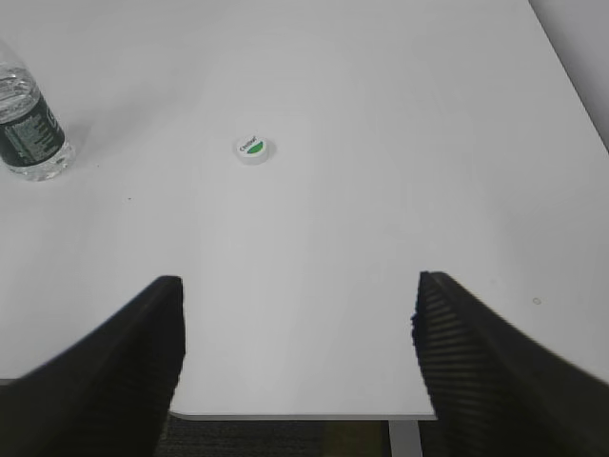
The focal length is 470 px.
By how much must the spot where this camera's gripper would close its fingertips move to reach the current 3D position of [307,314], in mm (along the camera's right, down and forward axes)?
(2, 55, 242)

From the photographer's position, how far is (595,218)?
16.30 inches

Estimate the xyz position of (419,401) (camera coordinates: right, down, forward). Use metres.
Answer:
(0.077, 0.131, 0.324)

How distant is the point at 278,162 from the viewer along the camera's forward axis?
458mm

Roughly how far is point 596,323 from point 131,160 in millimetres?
429

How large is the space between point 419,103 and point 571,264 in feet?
0.73

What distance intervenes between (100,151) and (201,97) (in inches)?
4.78

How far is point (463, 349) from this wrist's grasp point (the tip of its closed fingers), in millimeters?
44

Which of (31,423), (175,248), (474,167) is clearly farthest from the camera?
(474,167)

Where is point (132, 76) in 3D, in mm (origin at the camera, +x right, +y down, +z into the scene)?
(-201, -155, 543)

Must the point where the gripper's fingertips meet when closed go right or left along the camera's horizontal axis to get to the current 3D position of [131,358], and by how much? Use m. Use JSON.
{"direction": "left", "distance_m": 0.031}

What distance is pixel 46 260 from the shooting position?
397mm

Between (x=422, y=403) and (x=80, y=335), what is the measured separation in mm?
256

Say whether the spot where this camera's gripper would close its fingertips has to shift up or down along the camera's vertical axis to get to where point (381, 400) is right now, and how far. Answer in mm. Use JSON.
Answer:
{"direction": "down", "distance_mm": 106}

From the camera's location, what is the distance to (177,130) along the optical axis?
488 mm

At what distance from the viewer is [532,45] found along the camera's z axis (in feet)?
1.85

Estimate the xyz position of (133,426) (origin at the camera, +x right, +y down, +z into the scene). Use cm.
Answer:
(-3.2, 4.0, 8.8)

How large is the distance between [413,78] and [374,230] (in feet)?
0.71

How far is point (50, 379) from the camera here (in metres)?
0.07

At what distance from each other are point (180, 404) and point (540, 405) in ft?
1.00

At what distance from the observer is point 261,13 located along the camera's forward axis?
0.62 meters

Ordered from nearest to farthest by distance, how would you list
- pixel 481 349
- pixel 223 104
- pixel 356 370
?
pixel 481 349 < pixel 356 370 < pixel 223 104

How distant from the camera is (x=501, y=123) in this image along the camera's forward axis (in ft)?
1.59

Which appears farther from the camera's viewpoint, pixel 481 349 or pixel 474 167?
pixel 474 167

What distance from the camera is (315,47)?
57.1 cm

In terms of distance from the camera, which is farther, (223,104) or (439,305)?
(223,104)

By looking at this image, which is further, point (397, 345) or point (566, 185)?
point (566, 185)
